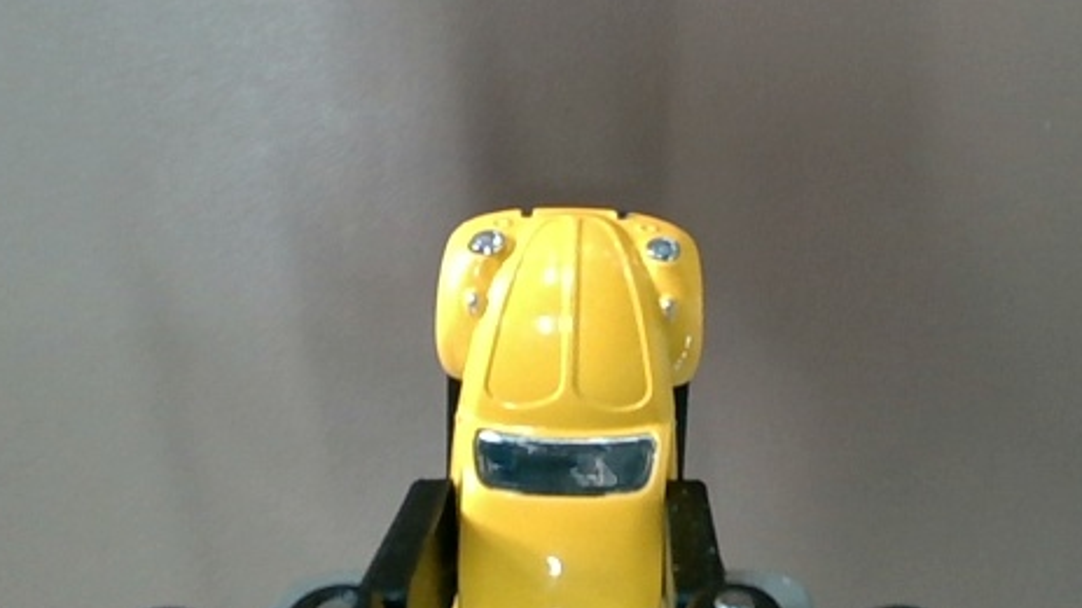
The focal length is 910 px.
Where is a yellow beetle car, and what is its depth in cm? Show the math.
Pixel: (571, 309)
Edges: (452, 472), (676, 472)
Apparent size = 676 − 452 = 224 px
Actual size ≈ 3.7 cm
Distance from the camera = focal length × actual size / apparent size = 910 × 3.7 / 224 = 15.0 cm
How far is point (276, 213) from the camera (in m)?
0.200
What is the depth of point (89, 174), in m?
0.192
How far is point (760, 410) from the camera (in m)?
0.224
